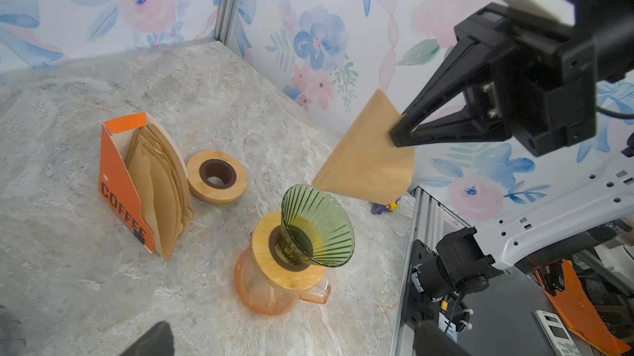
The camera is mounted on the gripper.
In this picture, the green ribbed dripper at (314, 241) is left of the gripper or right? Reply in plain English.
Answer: Aligning the TCP with the green ribbed dripper at (314, 241) requires a shift to the right.
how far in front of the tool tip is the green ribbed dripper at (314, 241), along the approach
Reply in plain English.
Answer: Projected onto the approach axis, the distance from the fingertips to the green ribbed dripper at (314, 241) comes to 7.8 inches.
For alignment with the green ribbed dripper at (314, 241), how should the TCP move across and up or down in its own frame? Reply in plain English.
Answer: To line the gripper up with the green ribbed dripper at (314, 241) in its own frame, it should move 1.0 inches right and 4.4 inches down.
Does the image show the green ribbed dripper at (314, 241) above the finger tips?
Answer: Yes.
